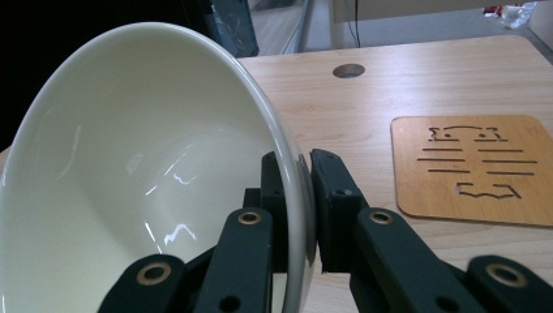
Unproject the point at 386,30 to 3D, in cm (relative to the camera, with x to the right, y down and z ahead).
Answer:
(81.9, -92.8, 208.3)

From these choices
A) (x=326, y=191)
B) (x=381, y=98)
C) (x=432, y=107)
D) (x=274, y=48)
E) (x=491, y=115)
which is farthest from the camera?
(x=274, y=48)

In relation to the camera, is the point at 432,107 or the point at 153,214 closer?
the point at 153,214

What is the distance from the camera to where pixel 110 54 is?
12.6 cm

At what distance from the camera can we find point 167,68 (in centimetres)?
13.7

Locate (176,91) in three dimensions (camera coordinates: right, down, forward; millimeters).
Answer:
(-55, -36, 157)

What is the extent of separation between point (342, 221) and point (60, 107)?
15.3cm

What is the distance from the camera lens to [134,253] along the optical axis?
16.8cm

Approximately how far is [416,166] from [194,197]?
21.2cm

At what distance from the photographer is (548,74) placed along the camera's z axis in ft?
1.128

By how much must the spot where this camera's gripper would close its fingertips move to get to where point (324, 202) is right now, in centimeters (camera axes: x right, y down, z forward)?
(0.4, 0.6, -3.5)

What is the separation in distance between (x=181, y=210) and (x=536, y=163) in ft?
0.979

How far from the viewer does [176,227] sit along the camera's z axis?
169mm

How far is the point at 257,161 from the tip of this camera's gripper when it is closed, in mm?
44

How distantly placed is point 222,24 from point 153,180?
182.3cm

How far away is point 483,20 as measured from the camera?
196.6 centimetres

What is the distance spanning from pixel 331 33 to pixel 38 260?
1660 millimetres

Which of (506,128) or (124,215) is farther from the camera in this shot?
(506,128)

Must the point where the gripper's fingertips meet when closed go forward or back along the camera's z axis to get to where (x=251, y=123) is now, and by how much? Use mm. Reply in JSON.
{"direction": "forward", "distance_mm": 34}

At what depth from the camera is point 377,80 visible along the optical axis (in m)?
0.409

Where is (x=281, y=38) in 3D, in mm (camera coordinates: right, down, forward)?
(43, -970, 2331)

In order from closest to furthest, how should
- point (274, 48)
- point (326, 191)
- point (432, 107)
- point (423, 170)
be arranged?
point (326, 191), point (423, 170), point (432, 107), point (274, 48)

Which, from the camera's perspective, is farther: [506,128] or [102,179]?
[506,128]

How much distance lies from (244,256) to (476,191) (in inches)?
10.04

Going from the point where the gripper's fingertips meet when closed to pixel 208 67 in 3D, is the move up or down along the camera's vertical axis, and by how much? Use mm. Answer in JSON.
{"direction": "up", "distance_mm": 46}

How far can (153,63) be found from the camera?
0.439 feet

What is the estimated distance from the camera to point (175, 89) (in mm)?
154
